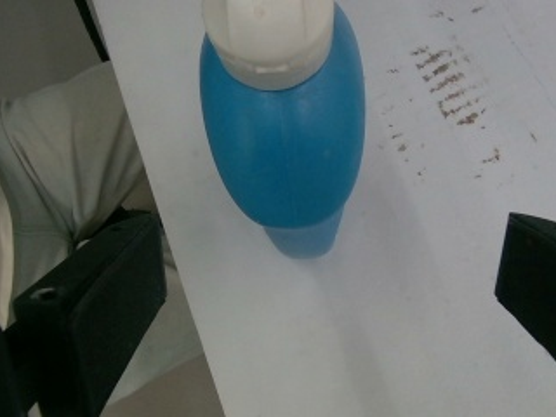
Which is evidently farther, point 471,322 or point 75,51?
point 75,51

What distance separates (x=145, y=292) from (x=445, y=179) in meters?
0.237

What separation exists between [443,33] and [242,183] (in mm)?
256

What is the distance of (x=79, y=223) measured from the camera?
47.9 cm

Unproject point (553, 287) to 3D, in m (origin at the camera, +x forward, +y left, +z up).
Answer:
(0.077, -0.058, -0.017)

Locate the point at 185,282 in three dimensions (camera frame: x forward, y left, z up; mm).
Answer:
(272, 66, -53)

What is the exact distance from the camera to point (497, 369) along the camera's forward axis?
0.237 meters

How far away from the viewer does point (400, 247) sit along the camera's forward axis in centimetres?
25.9

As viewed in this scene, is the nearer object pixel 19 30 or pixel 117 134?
pixel 117 134

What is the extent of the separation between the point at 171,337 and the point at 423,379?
26.2 centimetres

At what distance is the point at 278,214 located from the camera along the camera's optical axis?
4.81 inches

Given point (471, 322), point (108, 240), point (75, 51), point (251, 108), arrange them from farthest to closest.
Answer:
point (75, 51), point (471, 322), point (251, 108), point (108, 240)

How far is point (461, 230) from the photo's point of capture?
0.257 meters

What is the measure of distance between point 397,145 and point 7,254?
38.3 centimetres

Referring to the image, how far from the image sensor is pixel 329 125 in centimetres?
10.8

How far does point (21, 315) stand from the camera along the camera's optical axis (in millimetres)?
62

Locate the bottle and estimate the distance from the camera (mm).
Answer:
(284, 131), 107 mm

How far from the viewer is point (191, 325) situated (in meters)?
0.407
